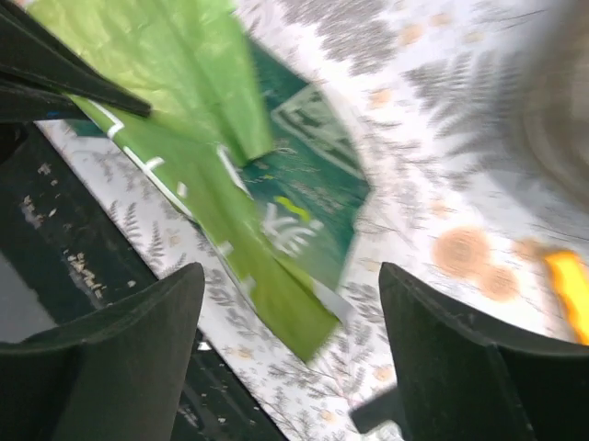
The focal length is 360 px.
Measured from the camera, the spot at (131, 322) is 3.3 inches away.
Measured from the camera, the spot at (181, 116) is 7.9 inches away.
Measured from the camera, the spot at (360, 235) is 12.8 inches away.
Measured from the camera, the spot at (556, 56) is 11.0 inches away.
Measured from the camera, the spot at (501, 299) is 12.2 inches away.
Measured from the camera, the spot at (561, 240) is 11.8 inches away.
